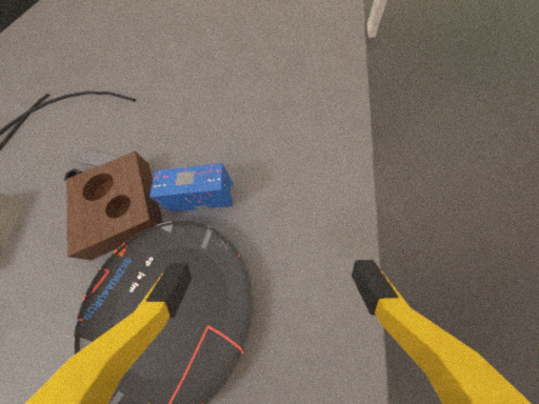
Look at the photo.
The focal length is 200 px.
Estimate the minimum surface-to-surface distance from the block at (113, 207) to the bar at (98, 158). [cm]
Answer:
~1.0 cm
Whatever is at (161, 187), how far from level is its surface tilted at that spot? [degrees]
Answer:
~0 deg
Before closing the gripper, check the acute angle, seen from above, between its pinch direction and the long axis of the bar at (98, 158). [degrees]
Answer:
~17 deg
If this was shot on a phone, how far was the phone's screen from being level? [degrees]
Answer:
~25 deg
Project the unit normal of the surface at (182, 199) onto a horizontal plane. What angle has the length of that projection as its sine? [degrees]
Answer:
~89 deg
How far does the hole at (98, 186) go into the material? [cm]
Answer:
~1.4 cm
